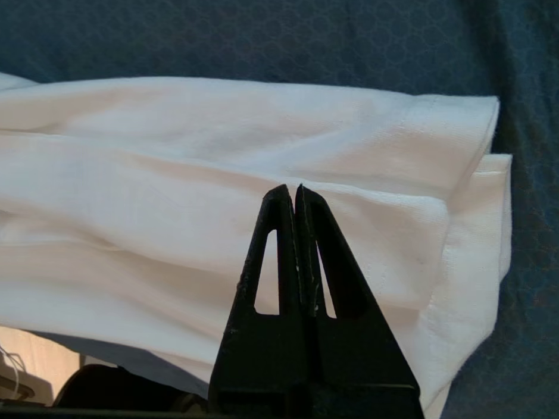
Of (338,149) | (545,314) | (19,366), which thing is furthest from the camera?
(19,366)

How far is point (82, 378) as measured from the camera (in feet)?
1.734

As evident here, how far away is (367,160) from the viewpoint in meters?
0.135

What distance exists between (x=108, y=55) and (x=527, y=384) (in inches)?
9.62

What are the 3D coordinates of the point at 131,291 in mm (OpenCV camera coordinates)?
(-80, 44, 204)

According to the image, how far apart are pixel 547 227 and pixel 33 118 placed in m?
0.218

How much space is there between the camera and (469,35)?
0.468ft

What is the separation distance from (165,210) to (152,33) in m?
0.085

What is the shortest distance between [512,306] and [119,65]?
0.206 meters

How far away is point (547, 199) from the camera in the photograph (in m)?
0.145

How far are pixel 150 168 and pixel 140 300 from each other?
91 millimetres

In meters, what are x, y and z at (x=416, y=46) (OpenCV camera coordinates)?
(0.052, -0.062, 0.149)

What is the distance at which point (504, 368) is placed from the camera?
171mm

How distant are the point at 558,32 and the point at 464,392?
0.152m

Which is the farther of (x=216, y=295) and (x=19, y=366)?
(x=19, y=366)

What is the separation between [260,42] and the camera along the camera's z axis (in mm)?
162

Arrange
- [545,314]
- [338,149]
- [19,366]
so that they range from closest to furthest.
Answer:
[338,149]
[545,314]
[19,366]

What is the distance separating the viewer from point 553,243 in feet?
0.488

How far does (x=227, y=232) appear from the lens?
148 mm

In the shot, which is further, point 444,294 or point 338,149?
point 444,294

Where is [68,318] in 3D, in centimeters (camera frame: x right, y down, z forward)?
(-13.2, 6.8, 23.2)

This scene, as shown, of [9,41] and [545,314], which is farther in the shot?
[9,41]

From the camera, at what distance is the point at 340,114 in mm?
137
